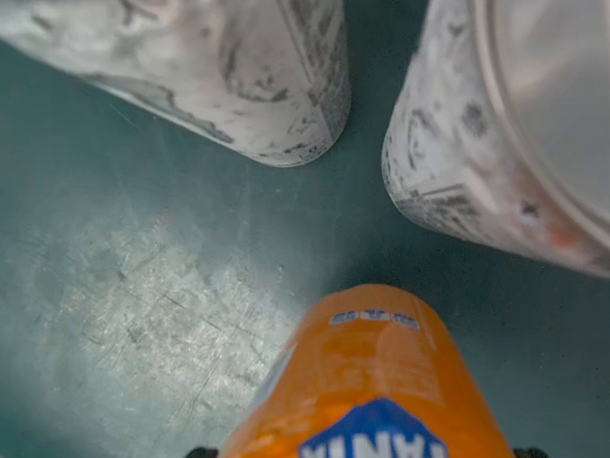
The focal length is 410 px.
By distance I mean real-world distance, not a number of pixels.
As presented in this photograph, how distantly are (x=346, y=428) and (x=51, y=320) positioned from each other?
0.608 feet

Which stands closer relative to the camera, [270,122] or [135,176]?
[270,122]

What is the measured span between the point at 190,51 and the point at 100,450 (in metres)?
0.202

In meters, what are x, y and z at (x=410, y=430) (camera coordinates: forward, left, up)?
(0.063, -0.017, -0.030)

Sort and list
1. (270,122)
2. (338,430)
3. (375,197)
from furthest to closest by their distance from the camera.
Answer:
1. (375,197)
2. (270,122)
3. (338,430)

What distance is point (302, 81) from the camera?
0.095m

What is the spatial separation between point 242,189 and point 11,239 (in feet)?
0.352

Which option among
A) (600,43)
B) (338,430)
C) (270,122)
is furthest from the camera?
(270,122)

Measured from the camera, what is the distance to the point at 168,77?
65 mm

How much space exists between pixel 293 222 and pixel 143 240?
0.228 ft

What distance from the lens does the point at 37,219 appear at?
0.669ft

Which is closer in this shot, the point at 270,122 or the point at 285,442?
the point at 285,442

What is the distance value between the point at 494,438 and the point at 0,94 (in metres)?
0.234

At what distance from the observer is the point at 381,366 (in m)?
0.079

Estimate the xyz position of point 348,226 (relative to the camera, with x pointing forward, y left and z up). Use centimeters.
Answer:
(18.8, -2.1, 0.1)

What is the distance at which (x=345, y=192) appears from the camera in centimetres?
18.8

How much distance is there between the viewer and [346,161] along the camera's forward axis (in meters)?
0.188

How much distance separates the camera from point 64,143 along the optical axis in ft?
0.662

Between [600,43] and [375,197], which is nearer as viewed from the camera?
[600,43]

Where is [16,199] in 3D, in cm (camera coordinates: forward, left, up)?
(20.5, 12.9, 1.2)

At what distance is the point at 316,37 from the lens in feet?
0.275

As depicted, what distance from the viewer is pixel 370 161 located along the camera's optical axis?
0.186 m

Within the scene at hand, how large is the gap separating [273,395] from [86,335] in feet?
0.507
